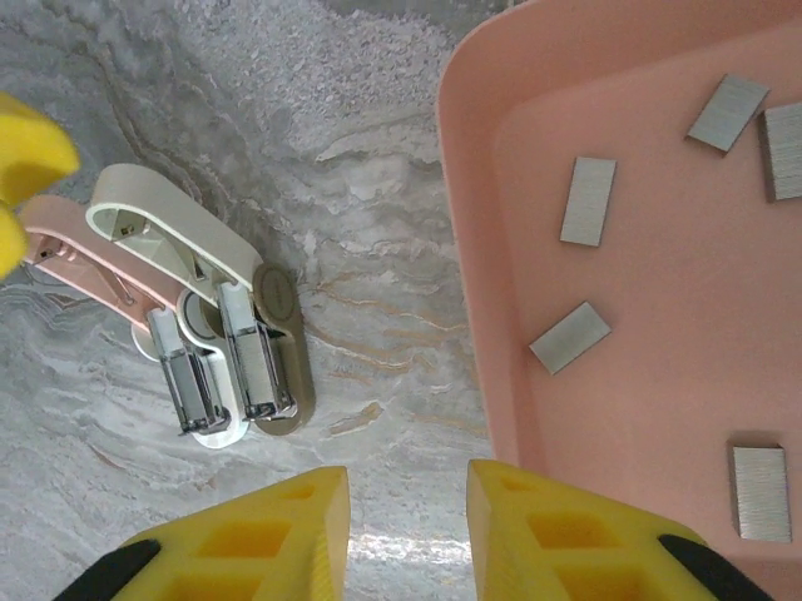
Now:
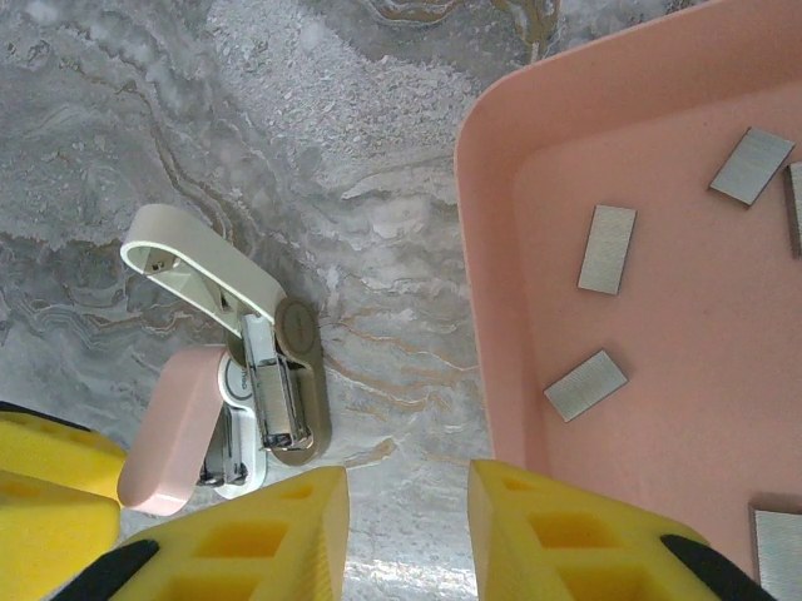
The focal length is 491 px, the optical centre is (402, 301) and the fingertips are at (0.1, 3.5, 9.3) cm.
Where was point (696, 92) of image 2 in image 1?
[675, 38]
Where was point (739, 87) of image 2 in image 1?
[717, 33]
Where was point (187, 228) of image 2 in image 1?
[157, 189]
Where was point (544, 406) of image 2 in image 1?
[530, 360]
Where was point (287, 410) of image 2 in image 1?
[269, 378]
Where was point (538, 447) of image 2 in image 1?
[525, 401]
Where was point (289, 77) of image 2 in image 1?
[255, 35]
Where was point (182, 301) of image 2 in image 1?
[153, 270]
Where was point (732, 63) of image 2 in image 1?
[711, 6]
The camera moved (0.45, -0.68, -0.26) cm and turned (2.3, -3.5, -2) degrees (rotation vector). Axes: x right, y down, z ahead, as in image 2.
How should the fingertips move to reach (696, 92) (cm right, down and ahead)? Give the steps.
Same point in image 1: (675, 38)
Lens distortion: small
With the camera's turn undone = (675, 38) rotated by (-2.3, 3.5, 2) degrees = (719, 64)
Shift in y = 64 - 92 = -28 px
Pixels from centre = 64 - 301 = -237 px
Depth = (focal length · move down - pixels from centre · move ahead) / shift = (491 · (-0.68) - (-237) · (-0.26)) / (-28) = (-333.88 - 61.62) / (-28) = -395.5 / (-28) = 14.1 cm
Right of the camera = (x - centre x) · depth / focal length = (696 - 402) · 14.1 / 491 = 8.4 cm
Down from the camera = (y - centre y) · depth / focal length = (92 - 301) · 14.1 / 491 = -6.0 cm
Offset = (right, down, depth) - fingertips = (8.4, -6.0, 14.1) - (0.1, 3.5, 9.3) = (8.3, -9.5, 4.8) cm
Would the fingertips close on that exact spot? no
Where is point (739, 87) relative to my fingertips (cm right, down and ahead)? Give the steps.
Same point in image 1: (717, 33)
Lens distortion: small
With the camera's turn undone = (717, 33) rotated by (-2.3, 3.5, 2) degrees = (763, 59)
Shift in y = 59 - 87 = -28 px
Pixels from centre = 59 - 301 = -242 px
Depth = (focal length · move down - pixels from centre · move ahead) / shift = (491 · (-0.68) - (-242) · (-0.26)) / (-28) = (-333.88 - 62.92) / (-28) = -396.8 / (-28) = 14.2 cm
Right of the camera ≈ 9.9 cm
Down from the camera ≈ -6.3 cm
Offset = (right, down, depth) - fingertips = (9.9, -6.3, 14.2) - (0.1, 3.5, 9.3) = (9.8, -9.8, 4.9) cm
Would the fingertips close on that exact spot? no
